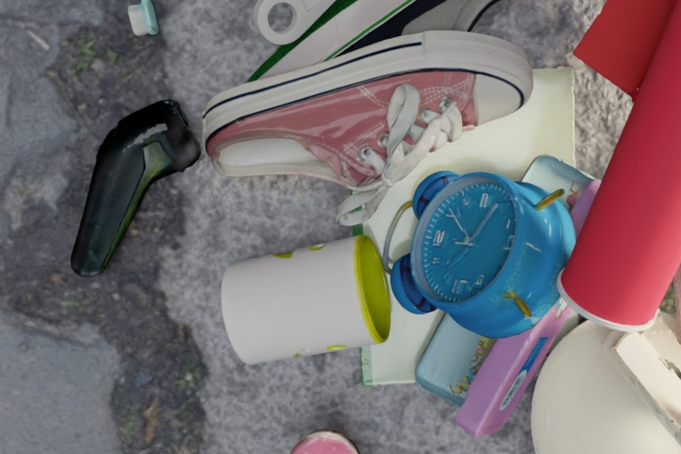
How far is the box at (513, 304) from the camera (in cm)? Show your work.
Opposite edges: (504, 177), (472, 436)
Actual size across the line of sight ~ 20.2 cm
Apparent size = sqrt((504 - 472)**2 + (436 - 177)**2) = 261 px
Focal length ~ 850 px
Distance from the camera = focal length * actual size / apparent size = 850 * 20.2 / 261 = 65.8 cm
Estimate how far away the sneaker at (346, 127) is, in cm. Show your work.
Opposite edges: (214, 167), (532, 69)
Actual size across the line of sight ~ 23.4 cm
Apparent size = sqrt((532 - 214)**2 + (167 - 69)**2) = 333 px
Distance from the camera = focal length * actual size / apparent size = 850 * 23.4 / 333 = 59.7 cm
